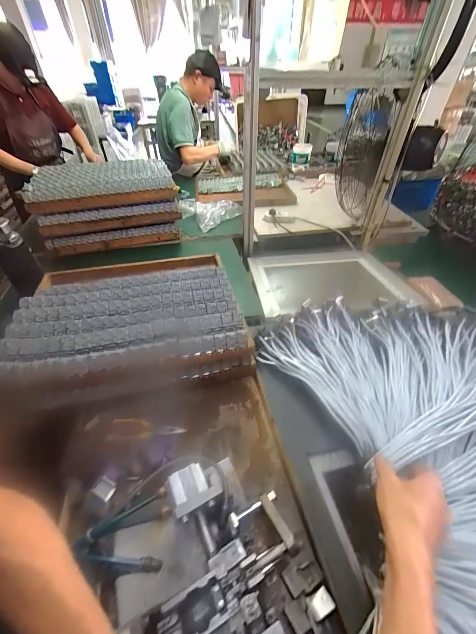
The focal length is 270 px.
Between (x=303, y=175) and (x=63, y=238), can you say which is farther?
(x=303, y=175)

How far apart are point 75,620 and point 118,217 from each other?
3.304ft

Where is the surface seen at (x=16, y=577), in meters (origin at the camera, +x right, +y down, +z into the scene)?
(-0.215, 0.252, 0.260)

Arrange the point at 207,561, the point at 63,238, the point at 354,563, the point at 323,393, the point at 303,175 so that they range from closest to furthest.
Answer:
the point at 207,561, the point at 354,563, the point at 323,393, the point at 63,238, the point at 303,175

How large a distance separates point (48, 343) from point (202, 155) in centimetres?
153.0

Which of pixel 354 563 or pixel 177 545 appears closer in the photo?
pixel 177 545

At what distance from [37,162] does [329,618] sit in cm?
210.9

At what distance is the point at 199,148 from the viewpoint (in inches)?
63.78

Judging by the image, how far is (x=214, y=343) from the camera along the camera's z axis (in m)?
0.54

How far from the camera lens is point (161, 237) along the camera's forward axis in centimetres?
109.3

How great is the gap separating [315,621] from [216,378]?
1.342 feet

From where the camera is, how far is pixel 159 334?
54.4cm

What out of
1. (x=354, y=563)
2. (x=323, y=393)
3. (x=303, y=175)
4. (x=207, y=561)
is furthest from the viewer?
(x=303, y=175)

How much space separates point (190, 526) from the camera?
0.38m

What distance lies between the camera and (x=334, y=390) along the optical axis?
56.5 centimetres

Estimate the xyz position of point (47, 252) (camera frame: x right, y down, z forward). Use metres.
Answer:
(-0.708, -0.240, 0.995)

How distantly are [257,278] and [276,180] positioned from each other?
0.89 meters

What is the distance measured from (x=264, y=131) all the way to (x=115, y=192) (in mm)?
1751

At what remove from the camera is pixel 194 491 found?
396mm

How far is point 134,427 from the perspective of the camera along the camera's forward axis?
54.1 cm

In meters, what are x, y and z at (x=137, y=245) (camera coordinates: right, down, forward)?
(-0.408, -0.289, 1.088)

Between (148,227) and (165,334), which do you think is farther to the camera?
(148,227)

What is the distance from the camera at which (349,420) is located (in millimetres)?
531
